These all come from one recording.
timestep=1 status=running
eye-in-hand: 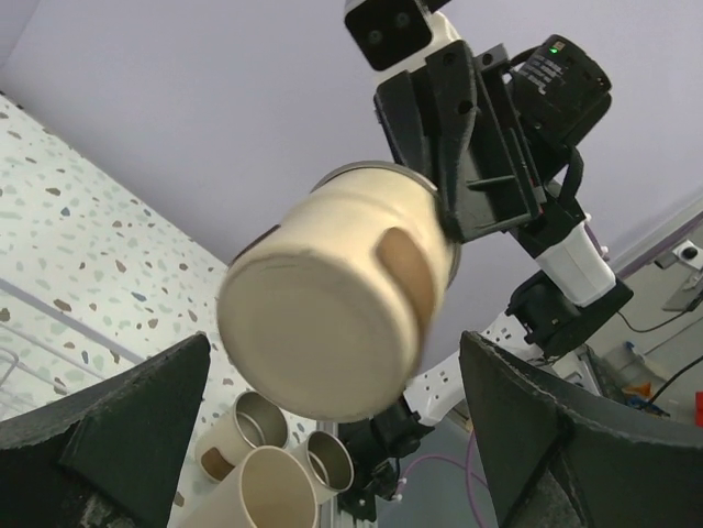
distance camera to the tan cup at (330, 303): 11.9 cm
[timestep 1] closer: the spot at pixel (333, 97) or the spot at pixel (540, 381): the spot at pixel (540, 381)
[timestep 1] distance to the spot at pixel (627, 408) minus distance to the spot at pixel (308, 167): -68.9 cm
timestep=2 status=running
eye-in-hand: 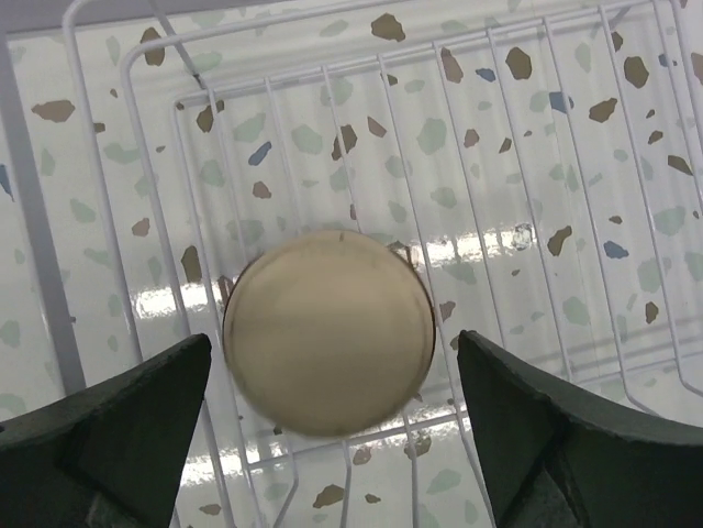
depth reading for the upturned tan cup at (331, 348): 12.8 cm
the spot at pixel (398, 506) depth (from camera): 23.9 cm
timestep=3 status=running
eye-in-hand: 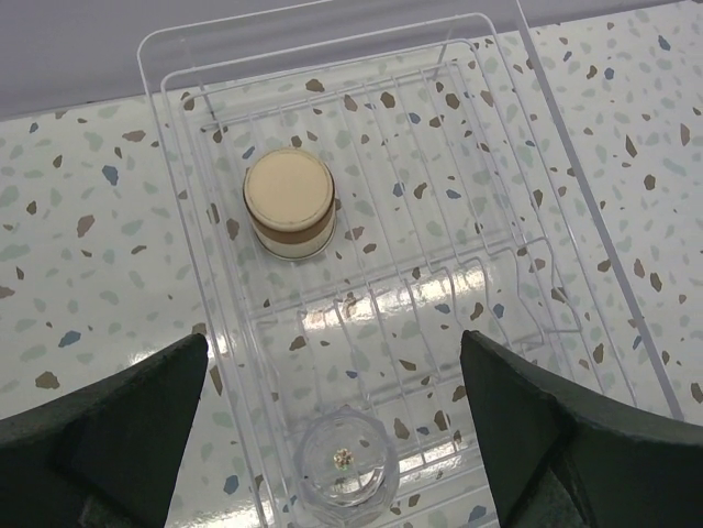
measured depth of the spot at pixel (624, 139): 48.1 cm
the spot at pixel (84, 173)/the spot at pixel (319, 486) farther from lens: the spot at pixel (84, 173)
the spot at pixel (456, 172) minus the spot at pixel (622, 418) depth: 37.2 cm
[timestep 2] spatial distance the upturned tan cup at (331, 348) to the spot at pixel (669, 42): 27.7 cm
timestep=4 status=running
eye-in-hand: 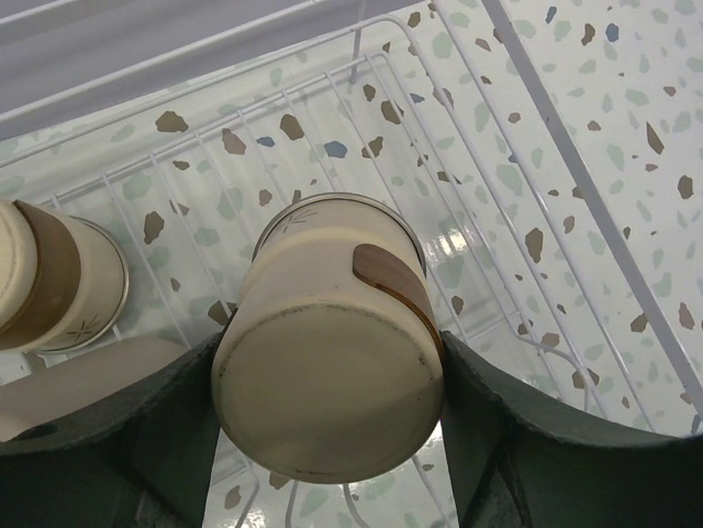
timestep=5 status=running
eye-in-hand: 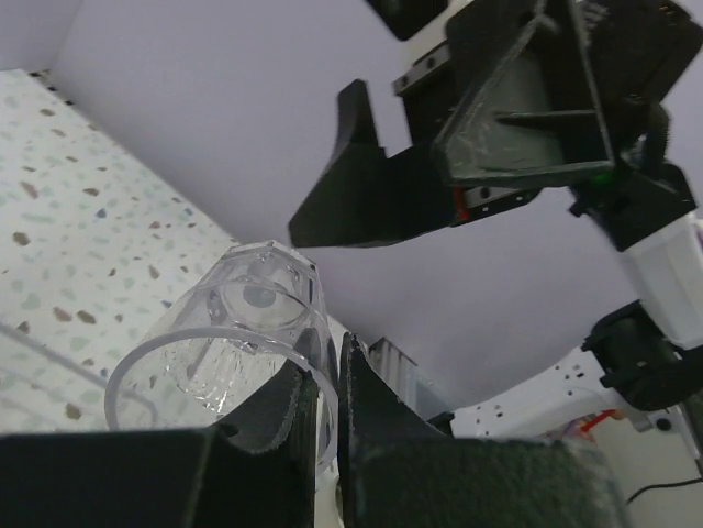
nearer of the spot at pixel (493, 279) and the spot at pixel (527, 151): the spot at pixel (527, 151)
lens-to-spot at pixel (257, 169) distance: 72.5 cm
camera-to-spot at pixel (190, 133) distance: 70.8 cm
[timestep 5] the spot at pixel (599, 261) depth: 72.4 cm
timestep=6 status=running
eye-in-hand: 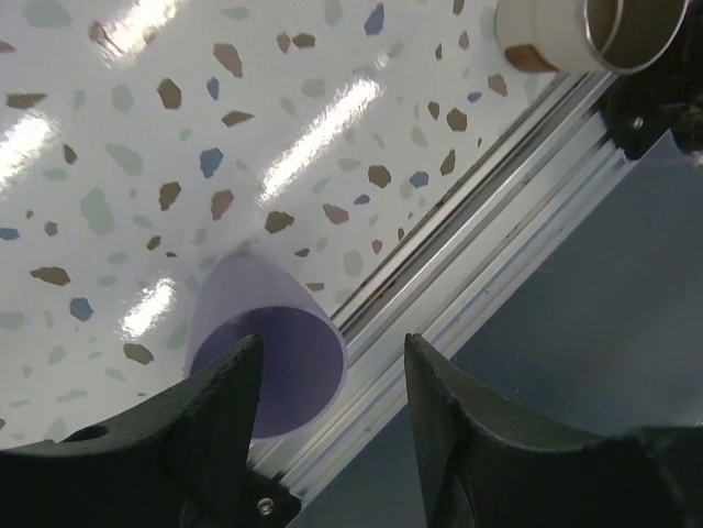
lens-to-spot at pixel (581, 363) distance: 45.0 cm
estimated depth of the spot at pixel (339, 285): 32.1 cm
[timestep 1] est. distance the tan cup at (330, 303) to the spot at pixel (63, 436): 6.6 cm
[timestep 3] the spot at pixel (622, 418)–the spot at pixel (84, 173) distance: 46.0 cm
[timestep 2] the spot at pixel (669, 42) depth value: 25.1 cm
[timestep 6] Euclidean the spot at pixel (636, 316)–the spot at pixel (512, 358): 16.0 cm
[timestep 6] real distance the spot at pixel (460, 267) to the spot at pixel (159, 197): 23.0 cm
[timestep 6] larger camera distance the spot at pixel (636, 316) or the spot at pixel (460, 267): the spot at pixel (636, 316)
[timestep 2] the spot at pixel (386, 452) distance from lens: 23.8 cm
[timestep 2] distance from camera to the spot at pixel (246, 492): 23.3 cm
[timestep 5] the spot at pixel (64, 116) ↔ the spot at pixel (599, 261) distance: 87.7 cm
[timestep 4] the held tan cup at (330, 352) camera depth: 10.6 cm
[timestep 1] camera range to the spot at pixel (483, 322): 91.7 cm
